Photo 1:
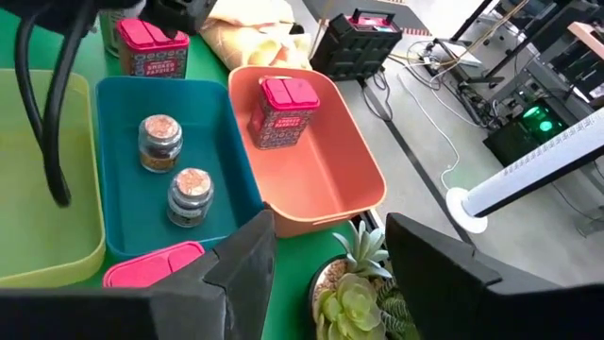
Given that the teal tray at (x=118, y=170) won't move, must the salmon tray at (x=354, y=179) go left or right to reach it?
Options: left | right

left

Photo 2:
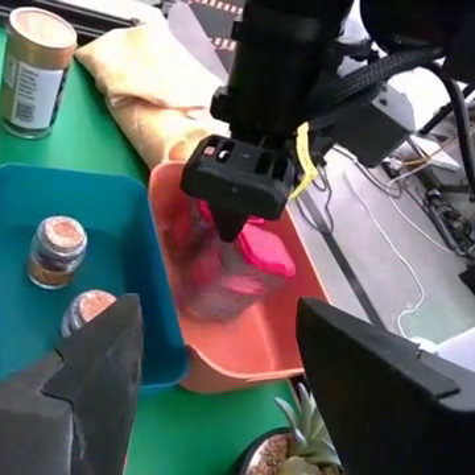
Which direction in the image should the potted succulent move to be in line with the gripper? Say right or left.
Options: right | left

left

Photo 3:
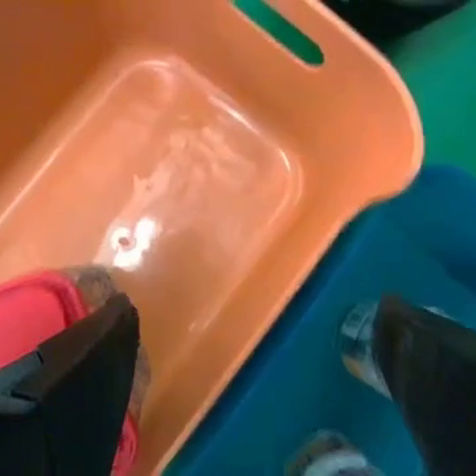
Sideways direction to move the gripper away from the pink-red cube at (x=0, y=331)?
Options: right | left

right

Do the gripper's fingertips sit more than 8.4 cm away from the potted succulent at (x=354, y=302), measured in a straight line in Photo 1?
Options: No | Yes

Yes

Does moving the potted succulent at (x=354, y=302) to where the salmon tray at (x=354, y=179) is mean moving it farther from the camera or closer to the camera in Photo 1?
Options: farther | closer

farther

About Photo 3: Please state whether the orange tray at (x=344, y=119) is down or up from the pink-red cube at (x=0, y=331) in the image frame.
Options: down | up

up

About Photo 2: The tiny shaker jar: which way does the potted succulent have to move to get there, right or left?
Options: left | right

left

